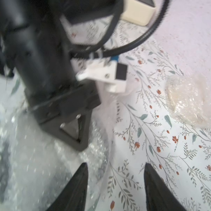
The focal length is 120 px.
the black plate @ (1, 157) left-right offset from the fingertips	16 centimetres to the left.
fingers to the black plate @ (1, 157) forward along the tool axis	5 centimetres.
